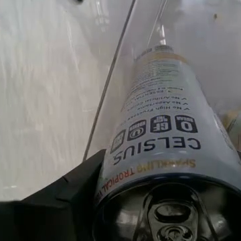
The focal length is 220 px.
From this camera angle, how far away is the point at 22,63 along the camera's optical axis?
0.866ft

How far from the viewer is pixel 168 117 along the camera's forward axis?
0.08 meters

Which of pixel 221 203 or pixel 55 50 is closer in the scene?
pixel 221 203

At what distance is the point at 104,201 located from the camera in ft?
0.21

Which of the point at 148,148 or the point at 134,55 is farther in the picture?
the point at 134,55

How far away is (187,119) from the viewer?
0.259 feet

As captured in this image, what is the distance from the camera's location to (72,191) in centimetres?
6.7

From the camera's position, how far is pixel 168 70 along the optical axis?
123mm

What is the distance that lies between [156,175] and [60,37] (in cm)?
23.3

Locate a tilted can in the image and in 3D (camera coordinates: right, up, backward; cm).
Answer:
(166, 127), at (1.6, -0.3, -7.5)

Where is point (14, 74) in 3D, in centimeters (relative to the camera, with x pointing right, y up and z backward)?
(-12.2, 5.3, -26.7)

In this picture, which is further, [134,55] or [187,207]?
[134,55]

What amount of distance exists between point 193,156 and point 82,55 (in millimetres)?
214

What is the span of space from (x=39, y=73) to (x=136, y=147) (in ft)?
0.73

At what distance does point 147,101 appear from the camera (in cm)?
9.5

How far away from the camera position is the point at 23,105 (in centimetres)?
27.1

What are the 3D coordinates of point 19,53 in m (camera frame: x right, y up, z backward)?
(-0.115, 0.077, -0.263)

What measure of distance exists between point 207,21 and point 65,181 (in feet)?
0.72
